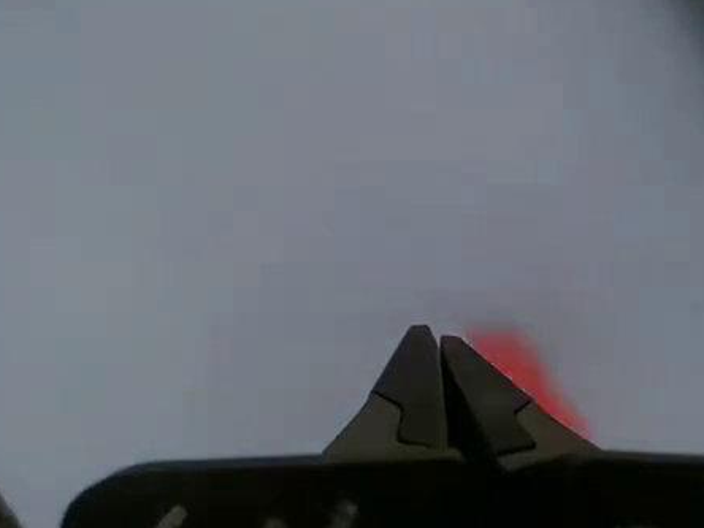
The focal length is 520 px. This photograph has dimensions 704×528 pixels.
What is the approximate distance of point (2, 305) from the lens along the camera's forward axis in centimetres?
35.6

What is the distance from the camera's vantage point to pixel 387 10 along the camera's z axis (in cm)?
28.8

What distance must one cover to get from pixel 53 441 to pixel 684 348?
40.9 cm

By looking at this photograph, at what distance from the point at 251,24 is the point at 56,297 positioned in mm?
215

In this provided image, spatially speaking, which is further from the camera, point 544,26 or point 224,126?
point 224,126

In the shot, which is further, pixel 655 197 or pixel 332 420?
pixel 332 420

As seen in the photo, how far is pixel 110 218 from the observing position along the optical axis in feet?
1.096

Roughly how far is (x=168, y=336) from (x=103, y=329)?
4.5 centimetres

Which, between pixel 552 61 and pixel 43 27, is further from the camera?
pixel 43 27

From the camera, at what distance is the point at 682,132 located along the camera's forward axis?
26.7 cm

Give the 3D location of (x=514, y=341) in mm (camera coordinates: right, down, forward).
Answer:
(96, 46, 296)

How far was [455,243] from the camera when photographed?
0.972 feet

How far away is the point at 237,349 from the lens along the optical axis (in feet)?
1.080

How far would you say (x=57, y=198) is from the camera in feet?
1.112

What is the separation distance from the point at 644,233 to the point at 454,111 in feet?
0.418

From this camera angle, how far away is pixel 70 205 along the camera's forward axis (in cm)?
33.8

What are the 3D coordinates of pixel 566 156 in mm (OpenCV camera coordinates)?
(120, -60, 280)

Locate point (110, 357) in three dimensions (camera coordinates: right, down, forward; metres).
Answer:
(-0.158, 0.062, 0.346)

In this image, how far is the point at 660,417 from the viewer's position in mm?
285

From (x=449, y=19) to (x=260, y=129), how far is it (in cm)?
12.5

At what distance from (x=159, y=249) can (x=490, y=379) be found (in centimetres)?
29.0
